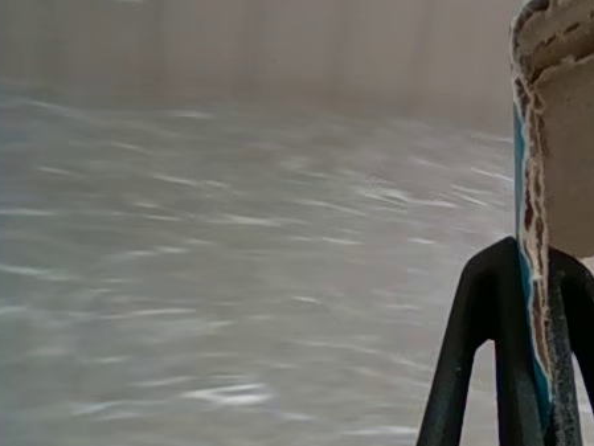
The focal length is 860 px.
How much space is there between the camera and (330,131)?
75.6cm

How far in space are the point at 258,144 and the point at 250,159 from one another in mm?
25

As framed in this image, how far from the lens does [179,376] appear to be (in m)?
0.46

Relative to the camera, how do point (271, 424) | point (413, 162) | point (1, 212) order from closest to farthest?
point (271, 424) → point (1, 212) → point (413, 162)

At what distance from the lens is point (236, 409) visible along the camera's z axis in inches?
17.46

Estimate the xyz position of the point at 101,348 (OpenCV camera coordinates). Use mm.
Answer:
(-100, 66, 471)

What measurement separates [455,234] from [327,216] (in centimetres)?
9.6

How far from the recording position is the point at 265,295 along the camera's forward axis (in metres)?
0.53

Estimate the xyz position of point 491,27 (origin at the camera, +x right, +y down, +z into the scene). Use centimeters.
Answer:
(17.7, -17.7, 78.3)

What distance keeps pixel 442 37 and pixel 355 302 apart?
0.34 m

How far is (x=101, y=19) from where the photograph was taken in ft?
2.35

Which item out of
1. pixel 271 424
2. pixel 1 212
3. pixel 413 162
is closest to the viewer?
pixel 271 424

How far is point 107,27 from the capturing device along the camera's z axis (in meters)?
0.72

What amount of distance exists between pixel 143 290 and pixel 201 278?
0.04m

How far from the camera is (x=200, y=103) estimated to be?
2.488ft

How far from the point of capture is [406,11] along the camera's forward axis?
761 millimetres

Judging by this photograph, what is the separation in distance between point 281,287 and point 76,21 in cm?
30.2

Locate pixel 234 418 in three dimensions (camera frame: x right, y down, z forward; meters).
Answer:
(-0.030, 0.098, 0.437)

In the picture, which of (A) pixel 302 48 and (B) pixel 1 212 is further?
(A) pixel 302 48

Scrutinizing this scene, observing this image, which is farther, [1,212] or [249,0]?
[249,0]

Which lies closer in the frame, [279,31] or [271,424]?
[271,424]

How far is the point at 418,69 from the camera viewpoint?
0.79m

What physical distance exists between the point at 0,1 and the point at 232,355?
0.36 m
